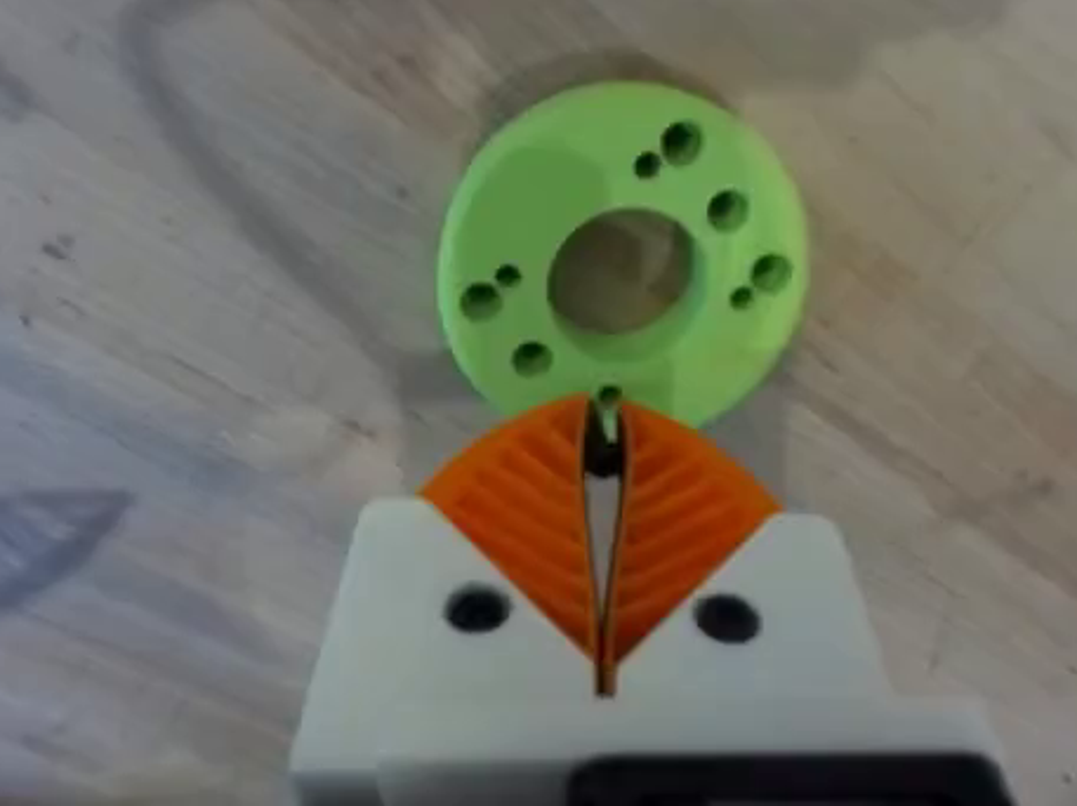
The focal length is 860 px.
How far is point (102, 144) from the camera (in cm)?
19.3
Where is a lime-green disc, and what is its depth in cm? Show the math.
Location: (625, 144)
Opposite edges: (442, 241), (805, 260)
Size in pixels = sqrt((805 - 442)^2 + (260 - 241)^2) = 363 px
Actual size ≈ 8.4 cm
Distance from the camera = focal length * actual size / size in pixels = 860 * 8.4 / 363 = 19.9 cm
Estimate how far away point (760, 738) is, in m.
0.10
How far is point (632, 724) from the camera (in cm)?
10.8
